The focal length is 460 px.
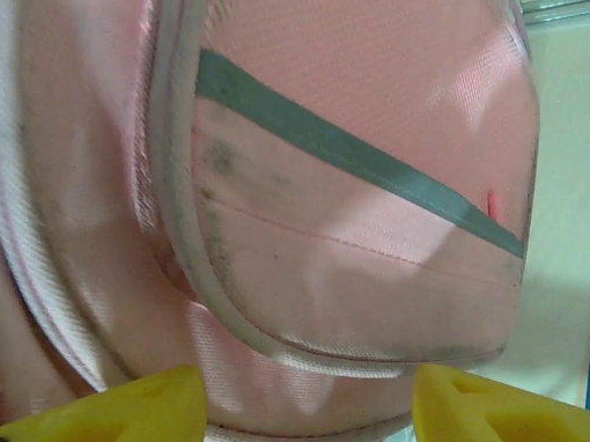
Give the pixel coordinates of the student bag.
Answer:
[370, 81]

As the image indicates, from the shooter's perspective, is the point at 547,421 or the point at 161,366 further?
the point at 161,366

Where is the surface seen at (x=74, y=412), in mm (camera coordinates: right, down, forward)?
(-35, 31, 73)

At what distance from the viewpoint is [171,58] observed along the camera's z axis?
0.08 meters

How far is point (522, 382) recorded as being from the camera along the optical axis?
0.65 meters

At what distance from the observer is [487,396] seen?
0.245 feet

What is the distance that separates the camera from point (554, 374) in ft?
2.06

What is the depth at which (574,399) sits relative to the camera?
60.8cm

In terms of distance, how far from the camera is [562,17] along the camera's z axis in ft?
2.34

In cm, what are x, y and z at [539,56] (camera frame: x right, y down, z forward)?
(40.3, -27.1, 73.6)

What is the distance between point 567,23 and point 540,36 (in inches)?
1.59

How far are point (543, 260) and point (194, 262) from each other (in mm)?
697

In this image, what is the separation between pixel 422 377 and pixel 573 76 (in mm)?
783

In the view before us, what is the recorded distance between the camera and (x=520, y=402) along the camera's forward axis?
0.237 feet

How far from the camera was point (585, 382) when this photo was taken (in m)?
0.60

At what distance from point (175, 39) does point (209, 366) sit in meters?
0.07

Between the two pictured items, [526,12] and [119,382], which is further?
[526,12]
